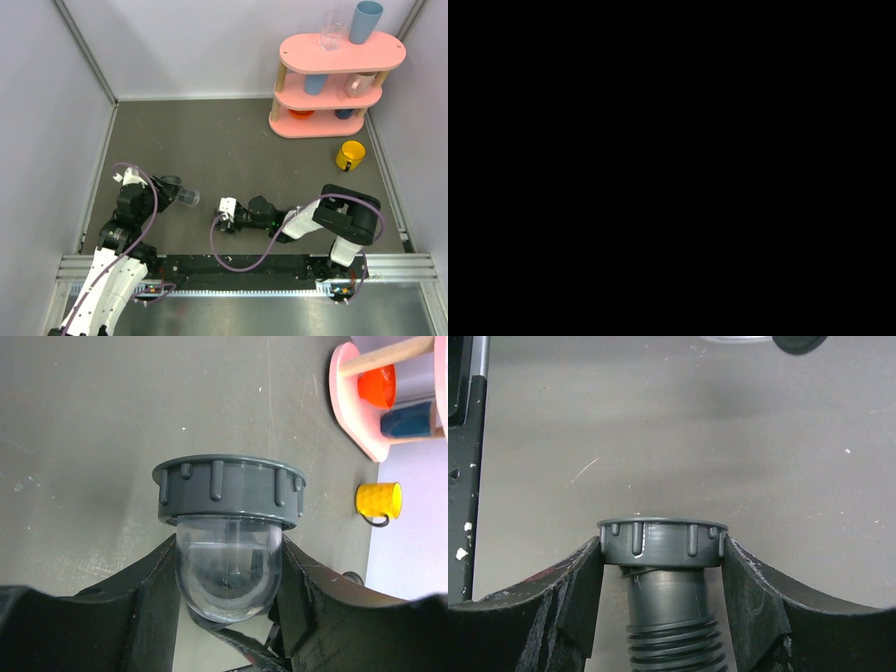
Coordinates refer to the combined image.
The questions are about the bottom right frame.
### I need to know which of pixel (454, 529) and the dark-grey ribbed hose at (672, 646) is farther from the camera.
Pixel (454, 529), I'd say.

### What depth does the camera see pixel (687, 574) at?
Maybe 12.8 centimetres.

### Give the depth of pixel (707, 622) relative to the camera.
Maybe 12.6 centimetres.

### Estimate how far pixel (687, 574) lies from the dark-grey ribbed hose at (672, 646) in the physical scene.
Looks like 3.1 centimetres.

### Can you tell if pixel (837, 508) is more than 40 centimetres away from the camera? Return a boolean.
False

